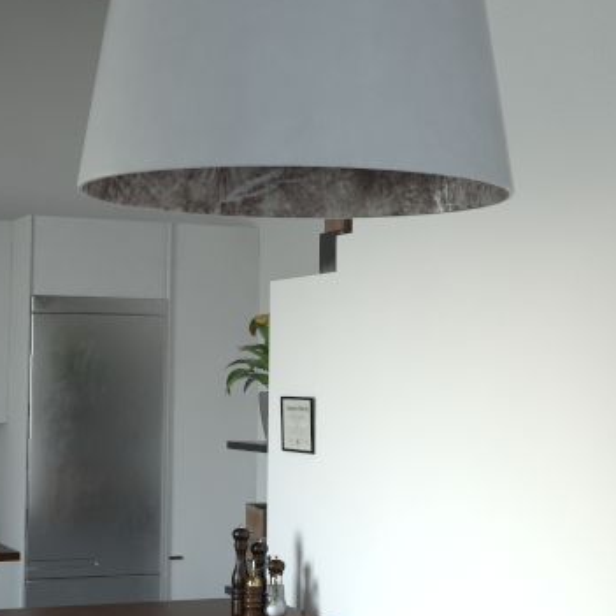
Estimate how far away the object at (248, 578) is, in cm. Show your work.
Opposite edges: (248, 529), (244, 615)
True size ≈ 28.0 cm
Size in the image = √((248 - 244)² + (615 - 529)²) = 86 px
Focal length ≈ 1560 px
Depth = focal length × true size / size in the image = 1560 × 28.0 / 86 = 507.9 cm
